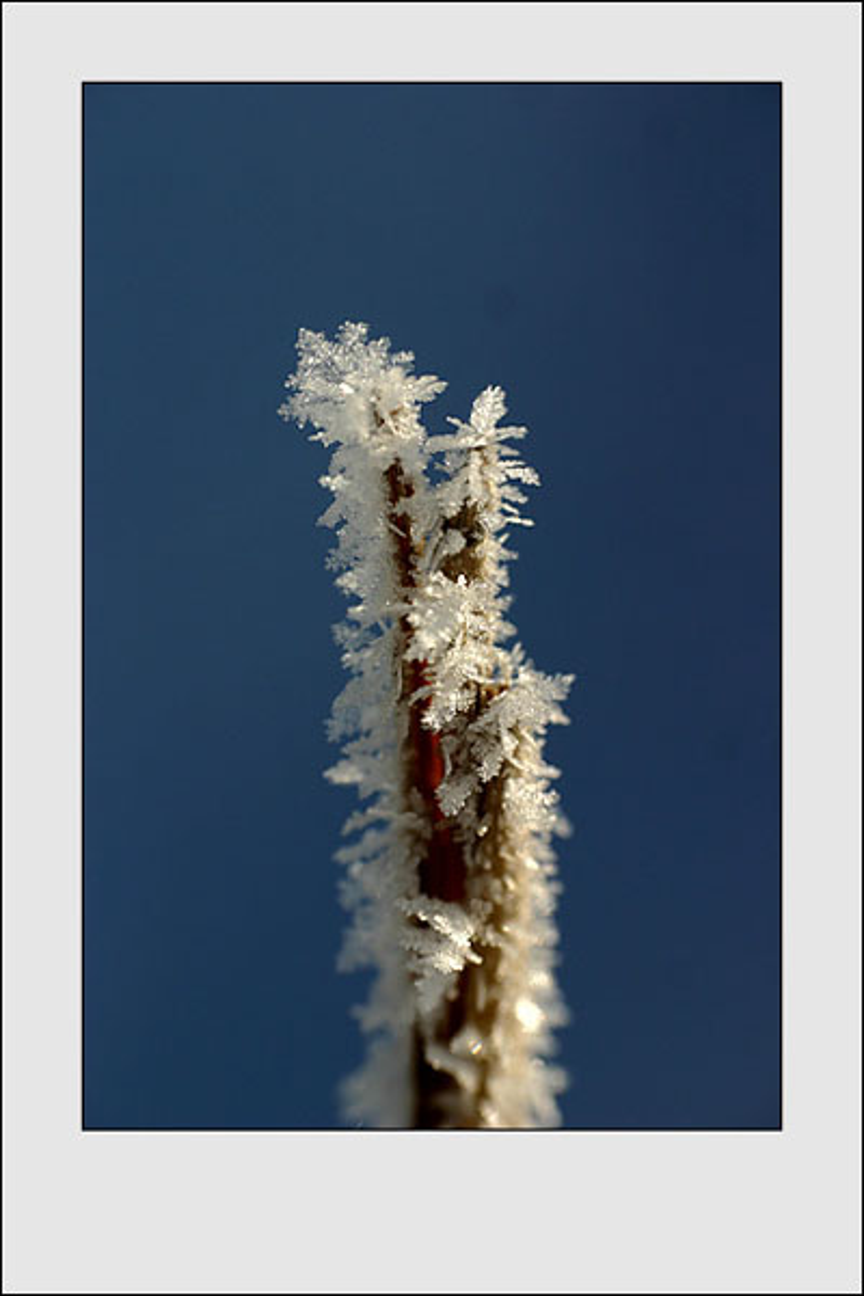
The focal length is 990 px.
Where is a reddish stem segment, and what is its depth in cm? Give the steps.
Position in the image: (417, 731)
Edges: (396, 463), (443, 899)
Apparent size = sqrt((443 - 396)**2 + (899 - 463)**2) = 439 px
Actual size ~ 2.3 cm
Distance = focal length * actual size / apparent size = 990 * 2.3 / 439 = 5.2 cm
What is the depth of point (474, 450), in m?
0.048
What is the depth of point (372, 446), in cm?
4.9
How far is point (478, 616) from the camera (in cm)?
4.9
